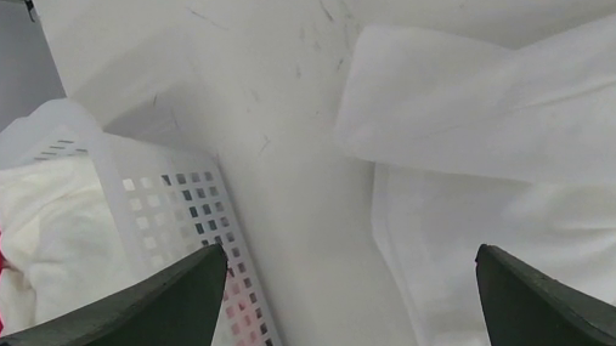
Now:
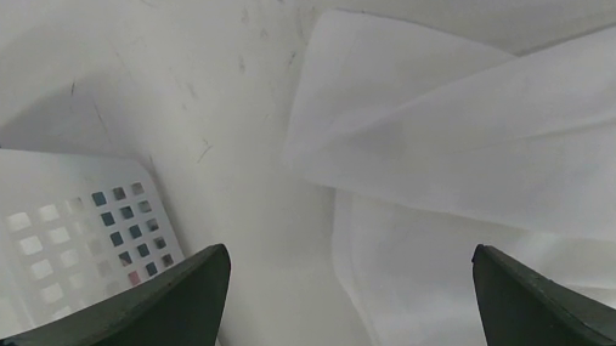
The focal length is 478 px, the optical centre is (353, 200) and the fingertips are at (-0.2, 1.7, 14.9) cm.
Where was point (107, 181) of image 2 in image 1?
[186, 166]
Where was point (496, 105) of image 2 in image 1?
[499, 85]
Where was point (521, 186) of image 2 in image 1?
[524, 144]
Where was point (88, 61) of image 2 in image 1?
[169, 76]
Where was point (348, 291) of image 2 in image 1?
[383, 254]
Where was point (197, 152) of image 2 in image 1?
[258, 146]
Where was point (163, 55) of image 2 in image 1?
[233, 68]
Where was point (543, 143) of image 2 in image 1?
[538, 111]
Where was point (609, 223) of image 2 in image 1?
[598, 172]
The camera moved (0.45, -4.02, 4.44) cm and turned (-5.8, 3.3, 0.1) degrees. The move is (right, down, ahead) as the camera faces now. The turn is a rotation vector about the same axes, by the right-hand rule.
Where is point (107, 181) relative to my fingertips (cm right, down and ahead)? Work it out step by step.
Match in image 1: (186, 166)
Lens distortion: small
With the camera's turn undone = (186, 166) rotated by (5.8, -3.3, -0.1) degrees = (152, 116)
Disparity in y = 116 - 181 = -65 px
Pixels from centre = 116 - 200 = -84 px
Depth = (focal length * move down - pixels from centre * move ahead) / disparity = (478 * (-4.02) - (-84) * 4.44) / (-65) = (-1921.56 - (-372.96)) / (-65) = -1548.6 / (-65) = 23.8 cm
Right of the camera ~ -12.4 cm
Down from the camera ~ -1.0 cm
From the fingertips = (right, down, depth) - fingertips = (-12.4, -1.0, 23.8) - (-0.2, 1.7, 14.9) = (-12.2, -2.7, 8.9) cm
Would the fingertips close on that exact spot? no
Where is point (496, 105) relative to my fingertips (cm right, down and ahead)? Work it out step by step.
Match in image 1: (499, 85)
Lens distortion: small
With the camera's turn undone = (499, 85) rotated by (5.8, -3.3, -0.1) degrees = (473, 34)
Disparity in y = 34 - 105 = -71 px
Pixels from centre = 34 - 200 = -166 px
Depth = (focal length * move down - pixels from centre * move ahead) / disparity = (478 * (-4.02) - (-166) * 4.44) / (-71) = (-1921.56 - (-737.04)) / (-71) = -1184.52 / (-71) = 16.7 cm
Right of the camera = (x - centre x) * depth / focal length = (496 - 353) * 16.7 / 478 = 5.0 cm
Down from the camera = (y - centre y) * depth / focal length = (105 - 200) * 16.7 / 478 = -3.3 cm
From the fingertips = (right, down, depth) - fingertips = (5.0, -3.3, 16.7) - (-0.2, 1.7, 14.9) = (5.2, -5.0, 1.8) cm
Would the fingertips close on that exact spot? no
